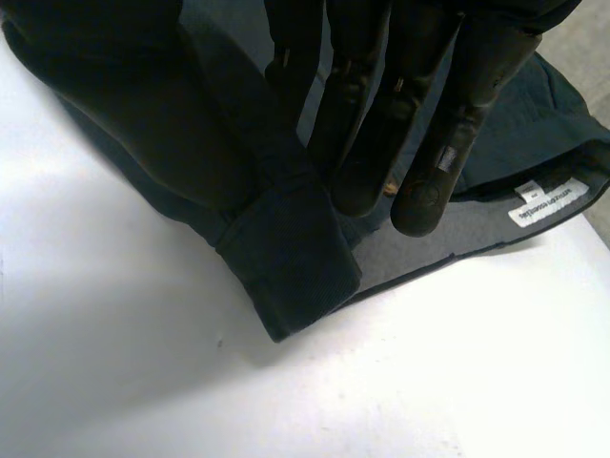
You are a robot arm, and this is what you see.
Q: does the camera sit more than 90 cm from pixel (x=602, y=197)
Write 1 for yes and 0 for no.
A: 0
